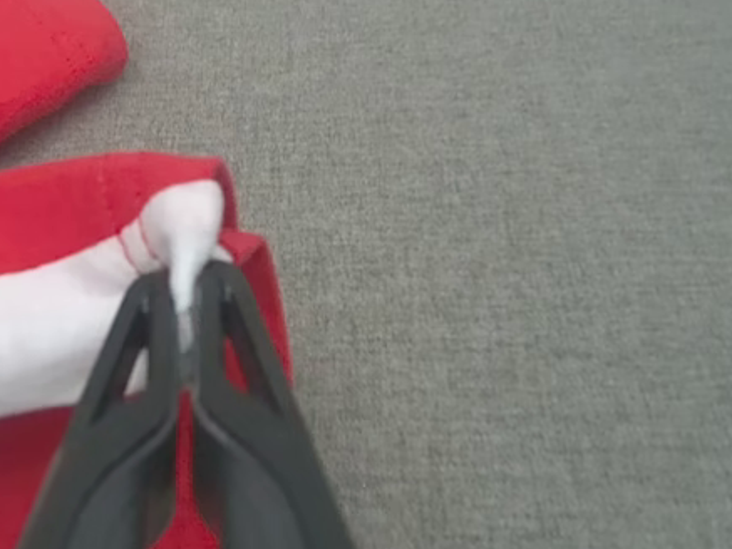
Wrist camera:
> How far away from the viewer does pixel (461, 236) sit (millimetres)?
Approximately 205 millimetres.
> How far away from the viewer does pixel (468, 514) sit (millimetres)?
Approximately 176 millimetres.
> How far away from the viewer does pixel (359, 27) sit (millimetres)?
Approximately 242 millimetres.
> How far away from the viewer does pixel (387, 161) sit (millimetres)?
Approximately 215 millimetres.
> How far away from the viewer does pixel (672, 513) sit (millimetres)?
Approximately 178 millimetres.
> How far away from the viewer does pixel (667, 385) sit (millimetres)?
Approximately 190 millimetres.
